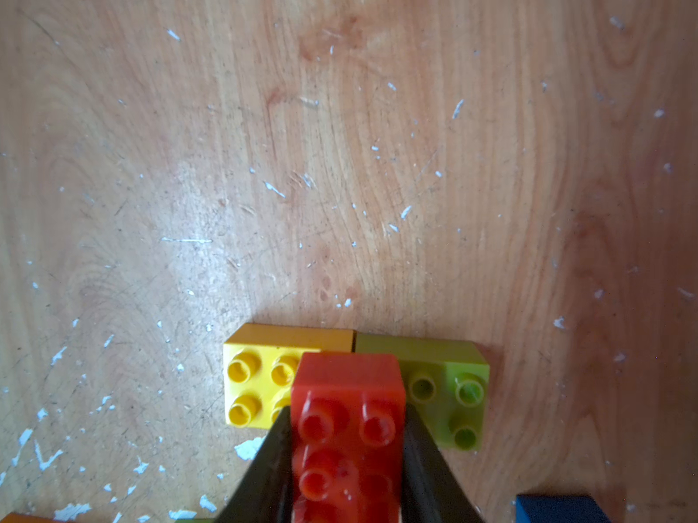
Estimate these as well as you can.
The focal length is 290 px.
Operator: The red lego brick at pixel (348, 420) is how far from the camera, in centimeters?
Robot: 7.8cm from the camera.
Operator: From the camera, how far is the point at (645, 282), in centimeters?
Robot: That's 11.4cm.
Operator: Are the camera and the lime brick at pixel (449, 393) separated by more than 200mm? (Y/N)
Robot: N
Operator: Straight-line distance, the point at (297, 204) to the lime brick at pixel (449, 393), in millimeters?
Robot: My estimate is 88mm.
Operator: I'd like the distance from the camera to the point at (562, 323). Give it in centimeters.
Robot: Its depth is about 11.9cm.
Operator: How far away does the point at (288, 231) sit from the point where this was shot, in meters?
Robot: Its depth is about 0.121m.
